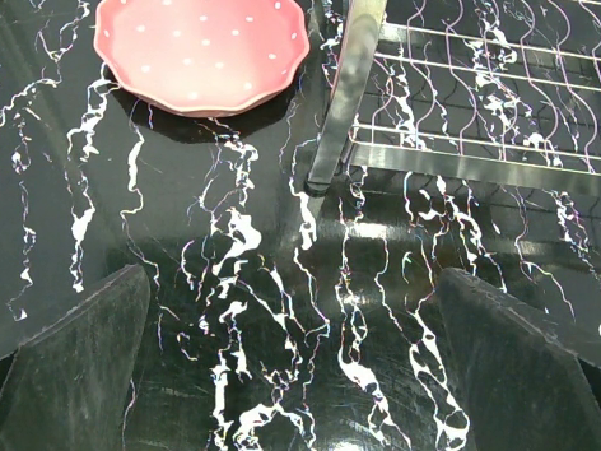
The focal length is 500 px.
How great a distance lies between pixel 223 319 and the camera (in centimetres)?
37.1

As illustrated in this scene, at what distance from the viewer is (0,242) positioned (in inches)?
14.65

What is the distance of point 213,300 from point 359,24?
0.719ft

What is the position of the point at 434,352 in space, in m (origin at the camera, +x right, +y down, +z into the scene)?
(0.103, 0.097, 0.381)

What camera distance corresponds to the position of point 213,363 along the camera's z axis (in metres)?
0.356

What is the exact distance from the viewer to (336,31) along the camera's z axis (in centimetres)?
51.3

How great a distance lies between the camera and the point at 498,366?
0.106 m

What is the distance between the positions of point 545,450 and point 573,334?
0.022 meters

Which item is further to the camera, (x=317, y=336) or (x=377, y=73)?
(x=377, y=73)

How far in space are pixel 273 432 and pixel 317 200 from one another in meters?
0.186

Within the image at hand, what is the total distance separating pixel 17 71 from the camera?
0.439 m

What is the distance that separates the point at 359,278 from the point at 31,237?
0.256m

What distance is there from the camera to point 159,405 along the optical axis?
13.37 inches

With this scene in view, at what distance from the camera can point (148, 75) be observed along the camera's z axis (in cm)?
44.3

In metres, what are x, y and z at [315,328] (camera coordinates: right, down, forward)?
(0.011, 0.077, 0.377)

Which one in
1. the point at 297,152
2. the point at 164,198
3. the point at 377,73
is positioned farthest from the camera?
the point at 377,73

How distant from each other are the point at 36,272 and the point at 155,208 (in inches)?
3.88

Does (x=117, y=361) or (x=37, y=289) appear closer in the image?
(x=117, y=361)

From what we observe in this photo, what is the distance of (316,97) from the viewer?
0.472 m

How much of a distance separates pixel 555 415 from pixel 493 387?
2.6cm

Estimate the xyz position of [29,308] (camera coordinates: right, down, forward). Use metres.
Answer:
(-0.194, 0.060, 0.355)

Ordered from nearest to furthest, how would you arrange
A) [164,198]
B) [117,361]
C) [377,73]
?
[117,361] < [164,198] < [377,73]

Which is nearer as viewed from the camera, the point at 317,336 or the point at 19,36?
the point at 317,336
